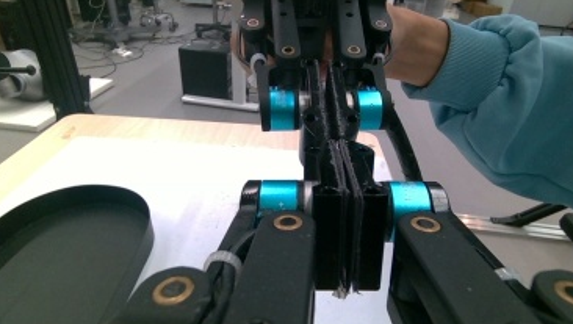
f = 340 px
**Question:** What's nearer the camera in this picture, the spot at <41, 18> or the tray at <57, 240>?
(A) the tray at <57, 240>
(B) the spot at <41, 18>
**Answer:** A

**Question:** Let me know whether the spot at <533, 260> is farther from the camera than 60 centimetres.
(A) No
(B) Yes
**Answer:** B

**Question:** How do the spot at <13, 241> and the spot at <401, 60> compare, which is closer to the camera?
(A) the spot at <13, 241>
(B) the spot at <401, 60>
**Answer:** B

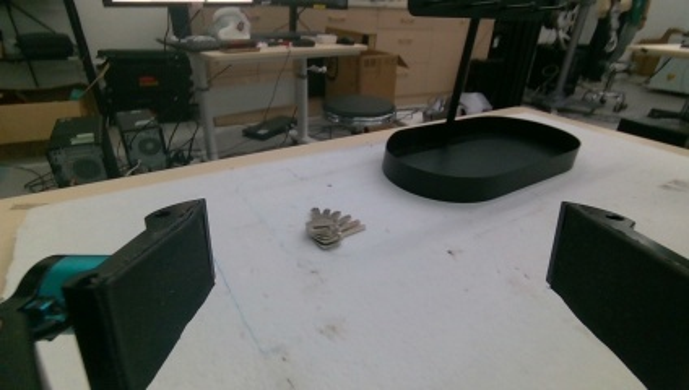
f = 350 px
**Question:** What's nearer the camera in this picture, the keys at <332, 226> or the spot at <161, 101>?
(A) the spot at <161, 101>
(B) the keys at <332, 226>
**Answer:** B

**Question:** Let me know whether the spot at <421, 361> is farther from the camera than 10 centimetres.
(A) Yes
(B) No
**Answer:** A

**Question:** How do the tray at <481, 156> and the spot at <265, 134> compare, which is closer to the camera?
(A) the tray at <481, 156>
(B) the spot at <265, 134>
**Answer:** A

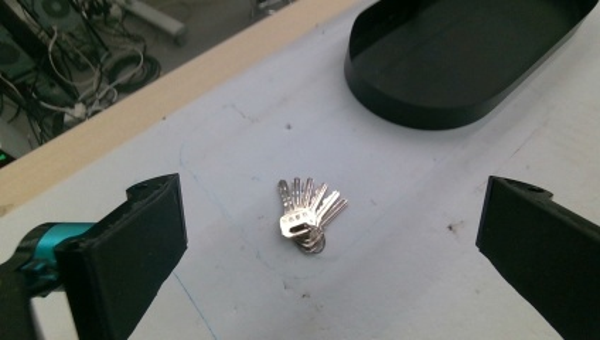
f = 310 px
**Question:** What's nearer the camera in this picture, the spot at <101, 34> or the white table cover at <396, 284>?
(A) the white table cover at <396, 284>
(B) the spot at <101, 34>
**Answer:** A

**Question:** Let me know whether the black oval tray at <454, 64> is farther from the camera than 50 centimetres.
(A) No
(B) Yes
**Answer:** A

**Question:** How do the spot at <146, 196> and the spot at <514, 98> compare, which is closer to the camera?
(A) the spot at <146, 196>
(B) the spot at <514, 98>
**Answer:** A

